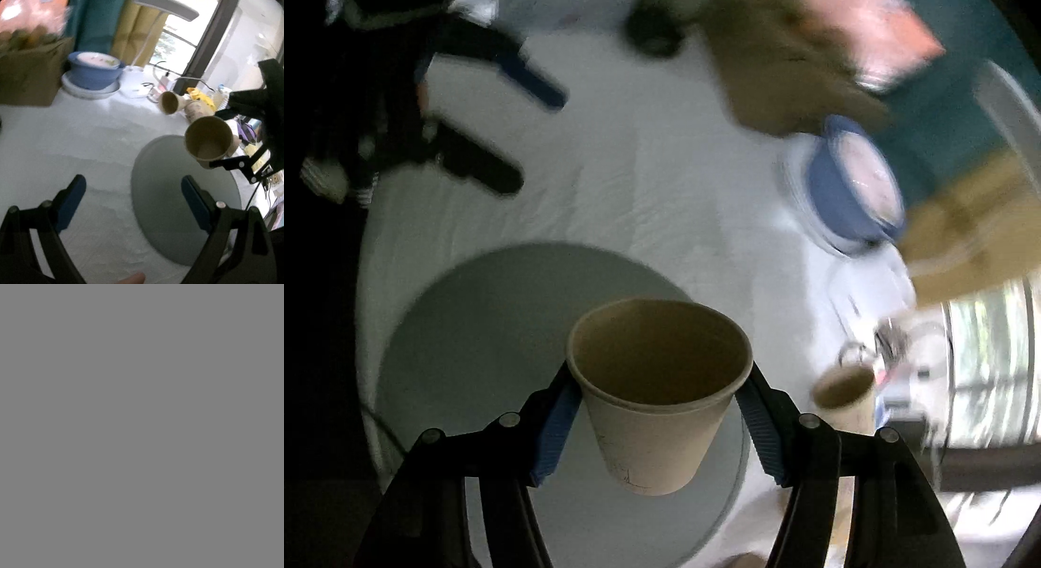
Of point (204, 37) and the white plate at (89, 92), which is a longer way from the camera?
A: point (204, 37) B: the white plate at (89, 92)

A

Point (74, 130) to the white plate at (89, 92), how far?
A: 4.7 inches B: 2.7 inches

A

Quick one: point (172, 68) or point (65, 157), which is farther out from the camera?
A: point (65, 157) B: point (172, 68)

B

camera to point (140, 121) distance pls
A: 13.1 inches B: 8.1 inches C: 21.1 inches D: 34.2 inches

A

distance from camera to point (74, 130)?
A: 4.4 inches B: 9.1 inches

B

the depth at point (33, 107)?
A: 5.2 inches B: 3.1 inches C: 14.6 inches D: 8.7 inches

D

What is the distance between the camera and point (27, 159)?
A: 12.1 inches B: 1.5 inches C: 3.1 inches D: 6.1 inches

D

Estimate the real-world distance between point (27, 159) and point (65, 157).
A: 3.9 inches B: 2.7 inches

B

